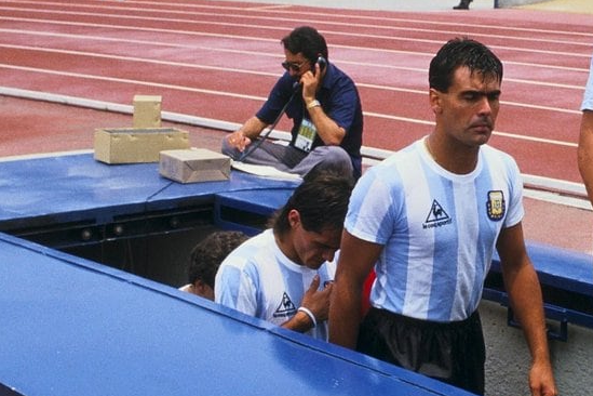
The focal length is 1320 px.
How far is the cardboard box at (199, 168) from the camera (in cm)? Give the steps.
Edge pixels: (158, 166), (231, 166)
Real size: about 34.5 cm
Size in the image = 231 - 158 = 73 px
Distance from the camera = focal length * real size / size in the image = 1320 * 34.5 / 73 = 623.8 cm
